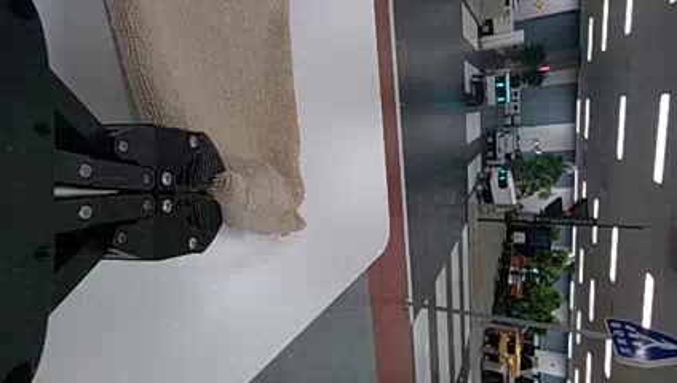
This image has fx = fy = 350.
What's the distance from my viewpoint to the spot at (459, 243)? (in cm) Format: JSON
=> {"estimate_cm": 555}
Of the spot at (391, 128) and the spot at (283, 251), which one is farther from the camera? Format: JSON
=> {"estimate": "spot at (391, 128)"}
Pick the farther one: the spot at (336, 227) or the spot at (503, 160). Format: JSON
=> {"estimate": "spot at (503, 160)"}
